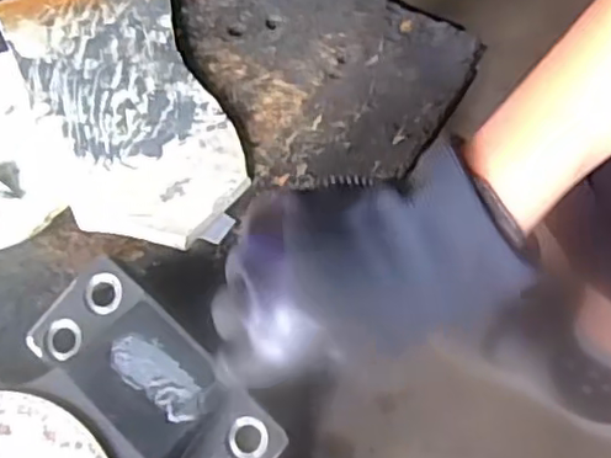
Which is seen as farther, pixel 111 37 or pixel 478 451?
pixel 478 451

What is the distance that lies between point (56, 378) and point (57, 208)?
4.47 inches

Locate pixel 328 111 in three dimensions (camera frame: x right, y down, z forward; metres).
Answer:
(0.016, -0.077, 0.486)

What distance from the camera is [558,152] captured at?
0.322 m

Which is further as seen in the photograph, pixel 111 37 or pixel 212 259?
pixel 111 37

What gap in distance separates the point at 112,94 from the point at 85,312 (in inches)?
5.89

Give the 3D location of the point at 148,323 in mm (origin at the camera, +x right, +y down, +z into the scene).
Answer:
(-79, 48, 388)

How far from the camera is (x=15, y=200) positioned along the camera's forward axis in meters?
0.451

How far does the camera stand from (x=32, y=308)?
1.425ft

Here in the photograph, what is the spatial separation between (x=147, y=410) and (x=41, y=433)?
0.163 feet

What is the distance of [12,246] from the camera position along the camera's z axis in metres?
0.454

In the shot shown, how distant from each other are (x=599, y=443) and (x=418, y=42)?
44.5cm

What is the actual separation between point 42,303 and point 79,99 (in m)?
0.130

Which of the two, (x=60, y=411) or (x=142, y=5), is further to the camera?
(x=142, y=5)

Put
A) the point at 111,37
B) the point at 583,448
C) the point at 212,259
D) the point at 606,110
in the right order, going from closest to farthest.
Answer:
the point at 606,110 → the point at 212,259 → the point at 111,37 → the point at 583,448

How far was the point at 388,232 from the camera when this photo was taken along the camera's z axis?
1.018 feet

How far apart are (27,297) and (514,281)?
0.912ft

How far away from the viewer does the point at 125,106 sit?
0.474m

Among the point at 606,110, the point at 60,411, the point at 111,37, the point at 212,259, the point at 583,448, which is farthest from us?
the point at 583,448

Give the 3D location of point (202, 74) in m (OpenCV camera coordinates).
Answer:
(-0.067, -0.102, 0.501)

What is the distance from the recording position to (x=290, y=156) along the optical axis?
47.1 cm

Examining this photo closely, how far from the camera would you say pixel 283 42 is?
0.513 metres

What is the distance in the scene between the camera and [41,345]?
40.3cm
